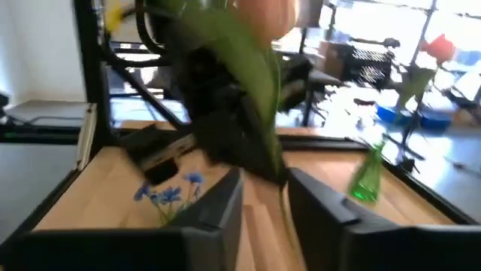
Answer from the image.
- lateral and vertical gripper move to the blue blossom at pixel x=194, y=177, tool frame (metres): left by 0.123, down by 0.209
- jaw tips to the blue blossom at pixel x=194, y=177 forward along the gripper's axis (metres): 0.364
